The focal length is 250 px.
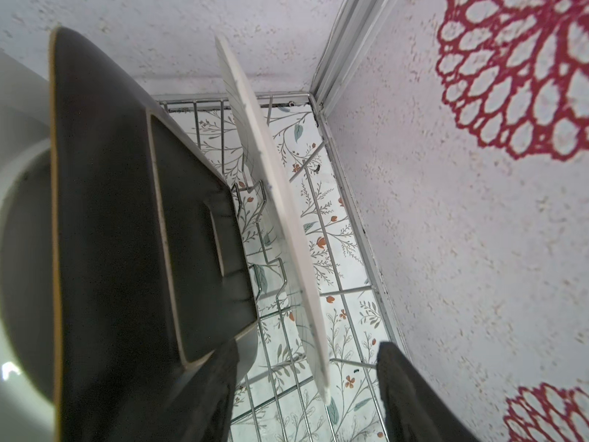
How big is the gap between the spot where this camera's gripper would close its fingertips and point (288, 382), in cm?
24.0

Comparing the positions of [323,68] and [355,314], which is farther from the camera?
[323,68]

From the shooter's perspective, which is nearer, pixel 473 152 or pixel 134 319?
pixel 134 319

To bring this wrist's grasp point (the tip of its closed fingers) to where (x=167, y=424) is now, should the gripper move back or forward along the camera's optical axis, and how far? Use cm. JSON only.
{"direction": "back", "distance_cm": 3.4}

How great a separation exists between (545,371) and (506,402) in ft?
0.23

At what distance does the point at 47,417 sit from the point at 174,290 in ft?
0.19

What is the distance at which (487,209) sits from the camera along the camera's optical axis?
0.24m

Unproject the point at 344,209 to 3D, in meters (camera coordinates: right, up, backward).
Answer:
(0.080, 0.018, -0.385)

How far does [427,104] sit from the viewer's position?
283 mm

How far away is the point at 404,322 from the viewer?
1.299ft

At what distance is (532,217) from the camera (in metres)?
0.21

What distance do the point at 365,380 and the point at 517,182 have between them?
0.902 ft

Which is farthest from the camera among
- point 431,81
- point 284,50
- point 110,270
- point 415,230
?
point 284,50

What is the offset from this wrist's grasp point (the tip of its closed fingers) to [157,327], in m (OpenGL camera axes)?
(-0.064, 0.005, -0.017)

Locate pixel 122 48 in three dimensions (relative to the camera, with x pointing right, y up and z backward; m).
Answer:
(-0.209, 0.199, -0.311)

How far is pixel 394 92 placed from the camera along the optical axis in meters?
0.32

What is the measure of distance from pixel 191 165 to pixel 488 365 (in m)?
0.37

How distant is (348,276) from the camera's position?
35.6 cm

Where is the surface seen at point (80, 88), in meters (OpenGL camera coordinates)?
(-0.098, 0.057, -0.119)

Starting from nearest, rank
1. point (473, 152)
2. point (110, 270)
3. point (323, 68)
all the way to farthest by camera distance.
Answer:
1. point (110, 270)
2. point (473, 152)
3. point (323, 68)

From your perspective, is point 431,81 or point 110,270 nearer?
point 110,270

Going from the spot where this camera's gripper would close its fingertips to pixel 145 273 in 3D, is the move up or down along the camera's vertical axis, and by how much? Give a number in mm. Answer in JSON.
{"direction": "up", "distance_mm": 27}

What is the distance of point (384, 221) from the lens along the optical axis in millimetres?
393

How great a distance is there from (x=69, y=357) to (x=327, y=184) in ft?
1.12

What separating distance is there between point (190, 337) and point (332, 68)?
399 millimetres

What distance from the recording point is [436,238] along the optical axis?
1.017 ft

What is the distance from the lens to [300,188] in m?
0.38
